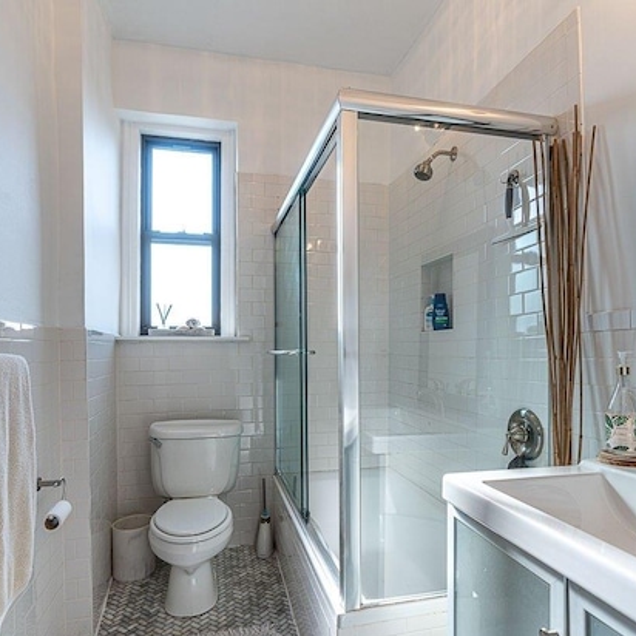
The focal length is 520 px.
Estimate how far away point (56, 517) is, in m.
1.53
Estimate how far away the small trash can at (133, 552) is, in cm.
252.7
